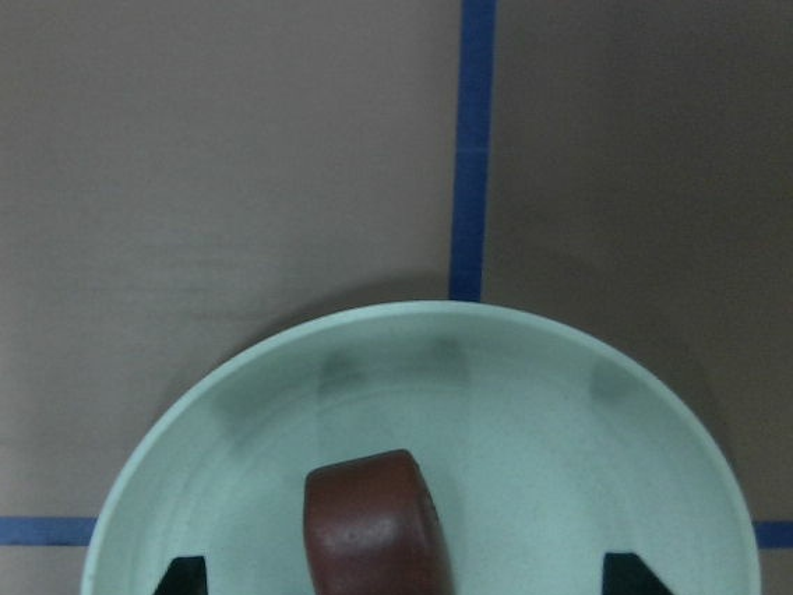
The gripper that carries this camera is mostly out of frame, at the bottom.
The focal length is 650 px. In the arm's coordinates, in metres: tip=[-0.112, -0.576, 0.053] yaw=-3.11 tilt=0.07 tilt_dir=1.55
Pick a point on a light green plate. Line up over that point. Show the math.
Light green plate: pixel (559, 454)
Spot straight below the gripper: (397, 551)
Error right in the picture ≈ 0.052 m
Error up in the picture ≈ 0.013 m
Picture right, in the arm's axes = (cos(yaw), sin(yaw)) = (cos(-3.11), sin(-3.11)) = (-1.000, -0.032)
Picture up, in the arm's axes = (-sin(yaw), cos(yaw)) = (0.032, -1.000)
Move = error right × picture right + error up × picture up = 0.052 × (-1.000, -0.032) + 0.013 × (0.032, -1.000) = (-0.052, -0.015) m
New position = tip + move = (-0.112, -0.576) + (-0.052, -0.015) = (-0.164, -0.591) m
Distance to move = √((-0.052)² + (-0.015)²) = 0.054 m
Lined up before moving (within 0.02 m)? 0.054 ≥ 0.02, so no
